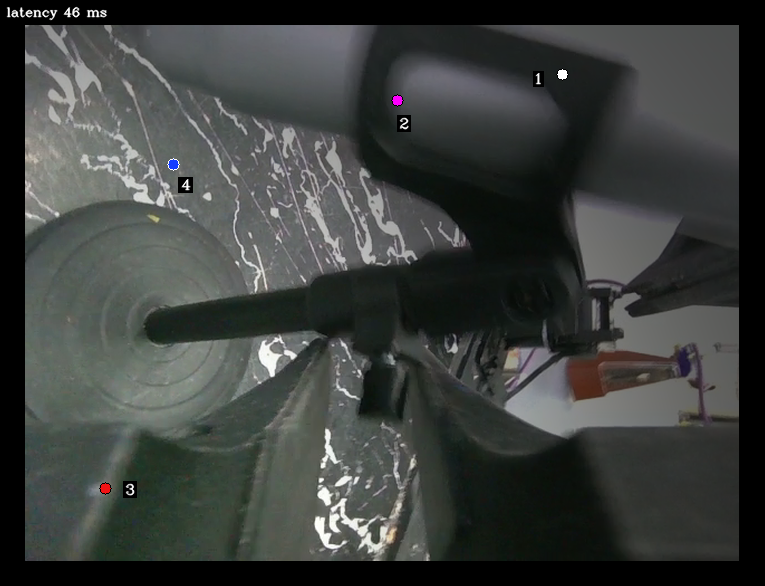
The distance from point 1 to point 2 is 2.8 centimeters.
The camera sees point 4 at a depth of 22.4 centimeters.
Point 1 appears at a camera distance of 6.8 centimeters.
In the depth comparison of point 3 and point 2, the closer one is point 3.
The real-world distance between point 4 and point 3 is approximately 22.6 centimeters.
